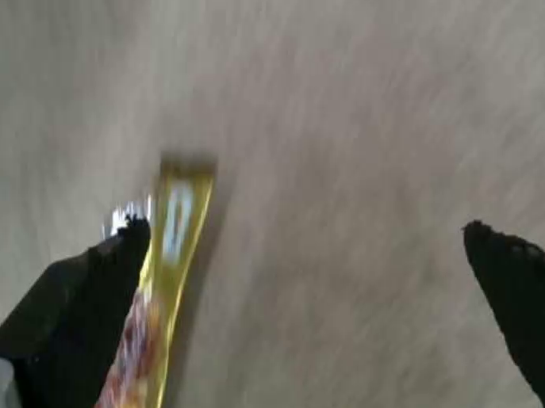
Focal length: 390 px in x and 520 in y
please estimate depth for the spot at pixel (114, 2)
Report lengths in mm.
350 mm
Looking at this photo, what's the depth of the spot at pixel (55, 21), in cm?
35.0 cm
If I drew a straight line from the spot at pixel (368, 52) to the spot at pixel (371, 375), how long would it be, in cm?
18.8 cm
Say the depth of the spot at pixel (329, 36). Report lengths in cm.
32.2 cm
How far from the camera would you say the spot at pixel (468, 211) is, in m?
0.273 m
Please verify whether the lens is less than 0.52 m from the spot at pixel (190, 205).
yep
